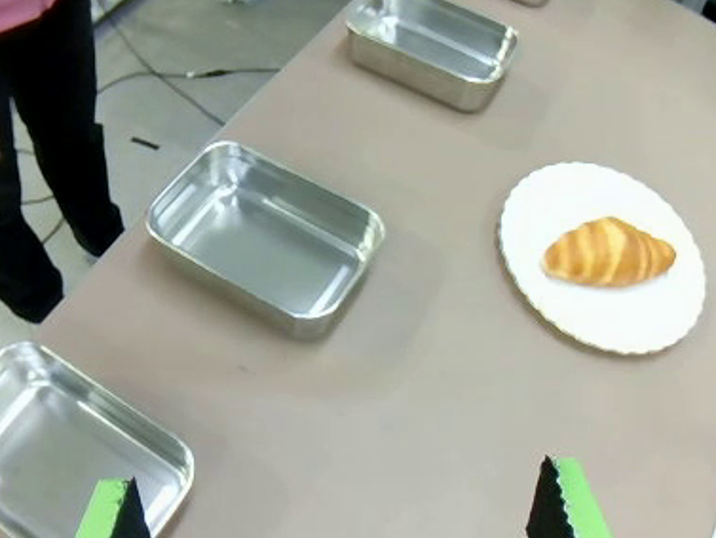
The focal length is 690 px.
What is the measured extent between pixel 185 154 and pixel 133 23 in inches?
24.88

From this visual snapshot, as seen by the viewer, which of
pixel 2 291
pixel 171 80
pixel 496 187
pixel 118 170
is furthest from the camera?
pixel 171 80

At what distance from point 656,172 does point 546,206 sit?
0.18 m

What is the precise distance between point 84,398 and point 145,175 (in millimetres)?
1376

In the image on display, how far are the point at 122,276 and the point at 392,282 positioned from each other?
24.2cm

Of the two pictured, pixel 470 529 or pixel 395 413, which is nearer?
pixel 470 529

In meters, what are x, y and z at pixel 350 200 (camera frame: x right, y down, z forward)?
(-0.006, -0.059, 0.595)

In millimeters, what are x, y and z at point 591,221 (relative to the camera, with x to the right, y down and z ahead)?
(229, -47, 647)

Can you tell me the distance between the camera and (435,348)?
590 mm

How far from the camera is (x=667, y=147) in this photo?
781mm

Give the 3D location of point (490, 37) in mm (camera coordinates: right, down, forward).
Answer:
(164, -279, 792)

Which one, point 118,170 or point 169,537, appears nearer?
point 169,537

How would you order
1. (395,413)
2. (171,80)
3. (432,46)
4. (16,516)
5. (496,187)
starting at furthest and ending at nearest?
(171,80), (432,46), (496,187), (395,413), (16,516)

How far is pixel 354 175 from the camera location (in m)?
0.69

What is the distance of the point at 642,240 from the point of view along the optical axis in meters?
0.64

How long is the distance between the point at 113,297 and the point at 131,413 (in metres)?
0.14

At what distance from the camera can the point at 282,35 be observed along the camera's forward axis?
2.14m

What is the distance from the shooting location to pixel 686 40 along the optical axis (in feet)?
3.04

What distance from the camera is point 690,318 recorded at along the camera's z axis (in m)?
0.63

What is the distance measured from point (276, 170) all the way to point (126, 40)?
5.652 ft

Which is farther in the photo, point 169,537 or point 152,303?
point 152,303

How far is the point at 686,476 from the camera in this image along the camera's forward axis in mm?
552

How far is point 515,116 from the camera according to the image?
76.8 cm
